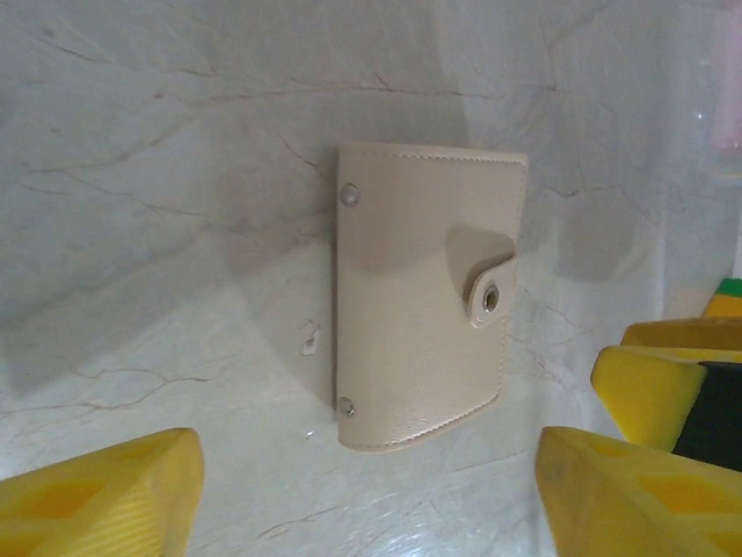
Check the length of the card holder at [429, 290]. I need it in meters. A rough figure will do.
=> 0.10
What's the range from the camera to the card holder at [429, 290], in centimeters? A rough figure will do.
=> 15
